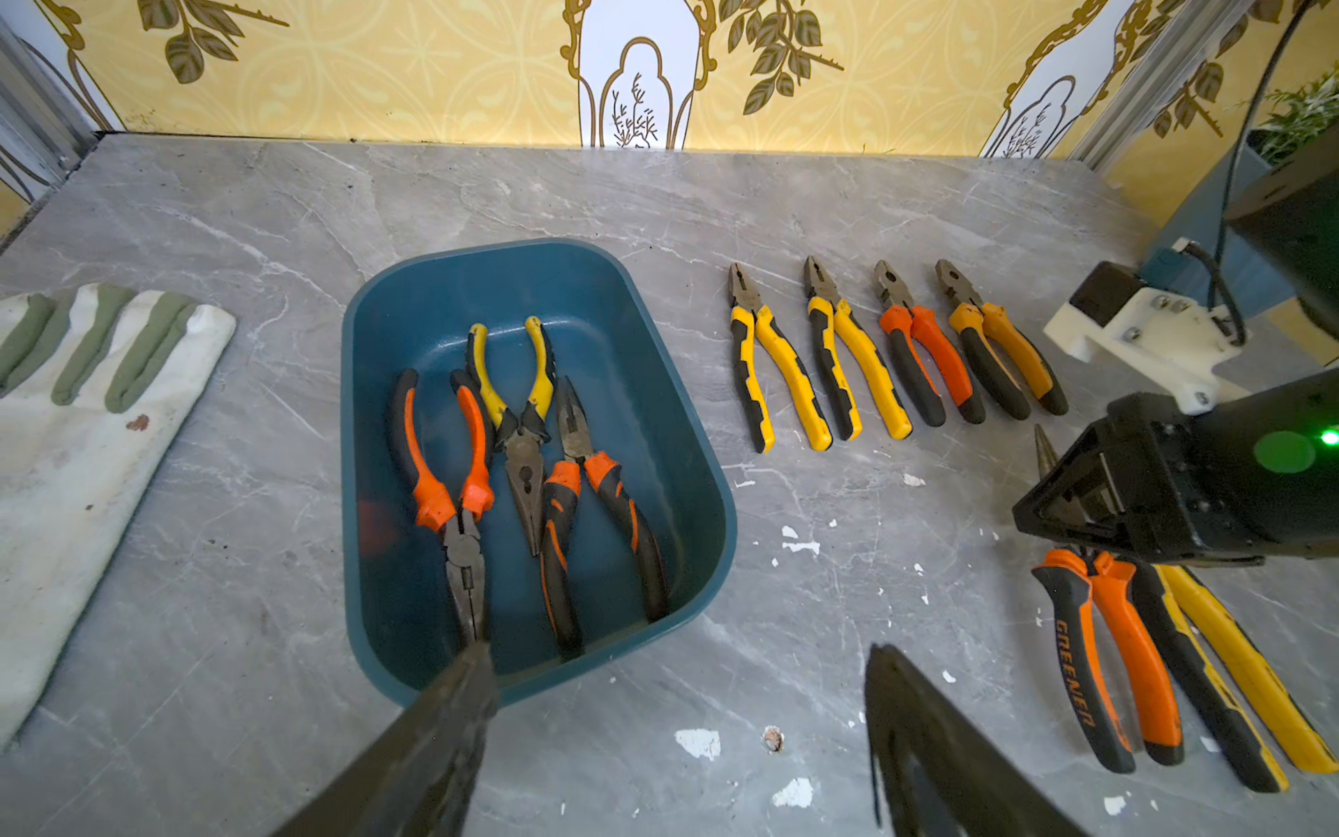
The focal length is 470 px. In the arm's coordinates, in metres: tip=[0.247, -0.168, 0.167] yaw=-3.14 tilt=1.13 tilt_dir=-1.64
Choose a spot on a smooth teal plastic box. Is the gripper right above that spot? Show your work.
Smooth teal plastic box: pixel (674, 434)
Going straight down, the gripper lands at: (625, 736)
Offset right in the image ≈ 0.017 m
Offset up in the image ≈ 0.132 m
Image right, in the arm's axes = (cos(yaw), sin(yaw)) = (cos(-3.14), sin(-3.14)) = (-1.000, -0.002)
Image up, in the arm's axes = (-sin(yaw), cos(yaw)) = (0.002, -1.000)
Move = offset right × image right + offset up × image up = 0.017 × (-1.000, -0.002) + 0.132 × (0.002, -1.000) = (-0.017, -0.132) m
New position = tip + move = (0.247, -0.168) + (-0.017, -0.132) = (0.230, -0.300) m
Length of the move = √((-0.017)² + (-0.132)²) = 0.133 m
Lined up (within 0.02 m)? 0.133 ≥ 0.02, so no
